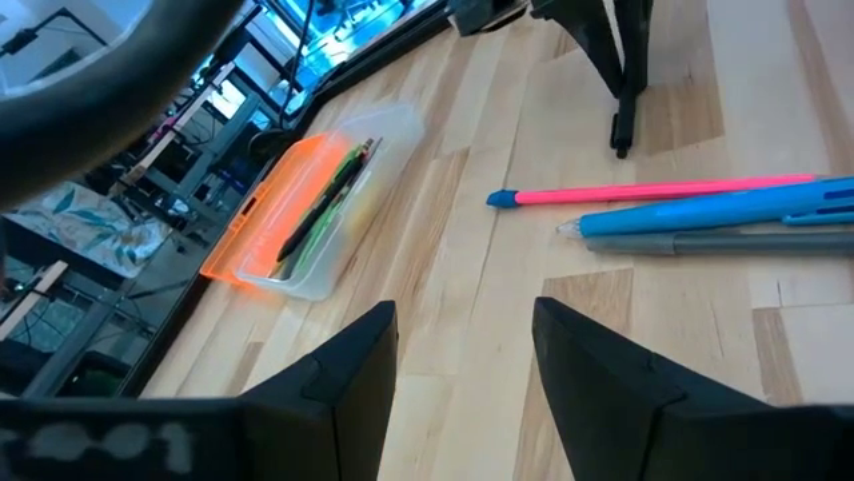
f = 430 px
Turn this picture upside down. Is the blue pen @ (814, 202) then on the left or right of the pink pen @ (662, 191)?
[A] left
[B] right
[A]
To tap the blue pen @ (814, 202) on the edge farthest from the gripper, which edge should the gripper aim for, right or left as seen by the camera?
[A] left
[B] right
[B]
